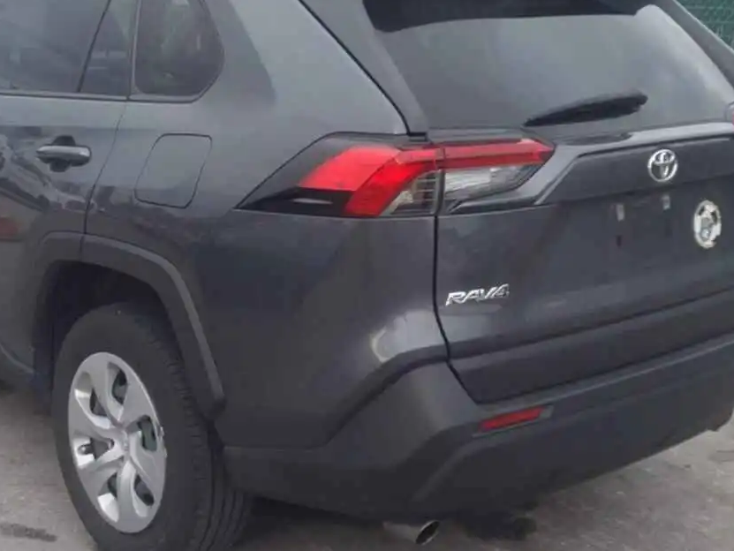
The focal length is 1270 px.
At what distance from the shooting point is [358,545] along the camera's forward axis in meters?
3.97

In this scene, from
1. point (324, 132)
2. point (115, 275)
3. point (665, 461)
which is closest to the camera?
point (324, 132)

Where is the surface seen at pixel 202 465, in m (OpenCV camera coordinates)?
(-0.44, 0.51, 3.36)

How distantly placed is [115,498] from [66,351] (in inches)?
18.3

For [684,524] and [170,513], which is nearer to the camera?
[170,513]

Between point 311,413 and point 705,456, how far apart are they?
7.35ft

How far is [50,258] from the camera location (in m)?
3.71

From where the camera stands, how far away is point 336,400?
9.83 feet

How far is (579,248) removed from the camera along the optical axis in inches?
124

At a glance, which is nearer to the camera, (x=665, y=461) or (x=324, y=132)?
(x=324, y=132)

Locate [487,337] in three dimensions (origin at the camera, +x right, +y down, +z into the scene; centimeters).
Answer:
(28, 15, 300)

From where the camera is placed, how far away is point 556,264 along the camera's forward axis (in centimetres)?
310

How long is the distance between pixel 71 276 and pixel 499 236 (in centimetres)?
144

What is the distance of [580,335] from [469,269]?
0.40 meters

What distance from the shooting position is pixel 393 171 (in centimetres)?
288

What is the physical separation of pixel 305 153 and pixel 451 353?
1.91 ft

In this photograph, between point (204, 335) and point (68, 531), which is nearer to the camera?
point (204, 335)

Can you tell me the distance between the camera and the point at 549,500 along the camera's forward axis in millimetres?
4321

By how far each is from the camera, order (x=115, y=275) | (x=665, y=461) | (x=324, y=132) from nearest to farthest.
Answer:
(x=324, y=132) → (x=115, y=275) → (x=665, y=461)

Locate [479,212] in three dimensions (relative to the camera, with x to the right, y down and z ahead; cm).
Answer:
(26, -14, 295)

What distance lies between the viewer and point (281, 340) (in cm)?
306

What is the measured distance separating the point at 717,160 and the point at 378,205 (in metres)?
1.12

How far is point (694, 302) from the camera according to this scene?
11.5 ft
